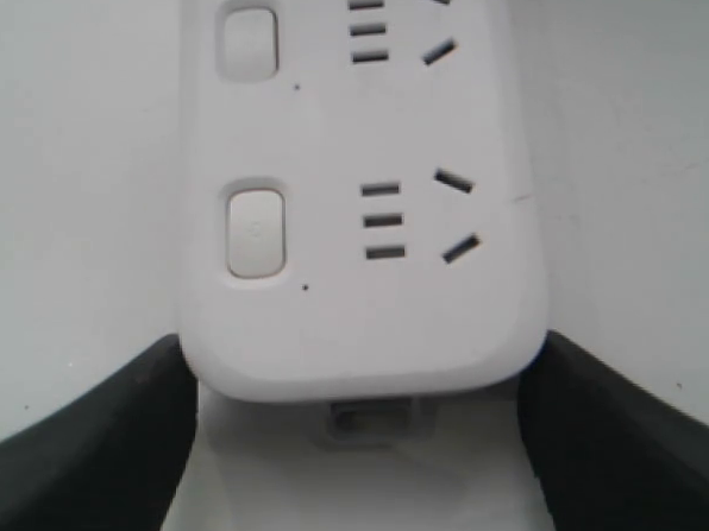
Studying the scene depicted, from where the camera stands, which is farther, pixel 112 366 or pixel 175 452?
pixel 112 366

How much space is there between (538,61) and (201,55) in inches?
3.35

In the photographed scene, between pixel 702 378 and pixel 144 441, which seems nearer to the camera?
pixel 144 441

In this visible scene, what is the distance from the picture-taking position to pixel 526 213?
10.1 cm

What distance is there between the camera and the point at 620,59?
5.76 inches

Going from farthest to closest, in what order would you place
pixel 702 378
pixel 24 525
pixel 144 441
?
pixel 702 378 → pixel 144 441 → pixel 24 525

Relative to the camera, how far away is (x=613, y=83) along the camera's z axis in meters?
0.145

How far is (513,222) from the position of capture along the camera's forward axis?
0.100 metres

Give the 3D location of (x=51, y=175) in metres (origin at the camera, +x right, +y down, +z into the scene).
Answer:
(-0.076, -0.023, 0.148)

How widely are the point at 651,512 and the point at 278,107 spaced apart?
0.280ft

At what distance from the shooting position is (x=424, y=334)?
0.097m

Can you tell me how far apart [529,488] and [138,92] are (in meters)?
0.134

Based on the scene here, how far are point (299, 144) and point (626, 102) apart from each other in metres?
0.088

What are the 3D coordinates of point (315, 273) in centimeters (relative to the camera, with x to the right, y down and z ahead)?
(-0.7, 0.1, 9.9)

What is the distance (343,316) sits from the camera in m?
0.098

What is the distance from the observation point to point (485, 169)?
10.2 cm

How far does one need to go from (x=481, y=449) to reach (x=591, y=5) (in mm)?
114

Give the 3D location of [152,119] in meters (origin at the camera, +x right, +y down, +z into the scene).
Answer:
(-0.052, -0.038, 0.150)

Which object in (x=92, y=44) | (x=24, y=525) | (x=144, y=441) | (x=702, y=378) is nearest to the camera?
(x=24, y=525)

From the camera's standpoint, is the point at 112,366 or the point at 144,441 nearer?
the point at 144,441

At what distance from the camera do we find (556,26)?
5.88 inches

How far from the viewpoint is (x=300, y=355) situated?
3.83 inches
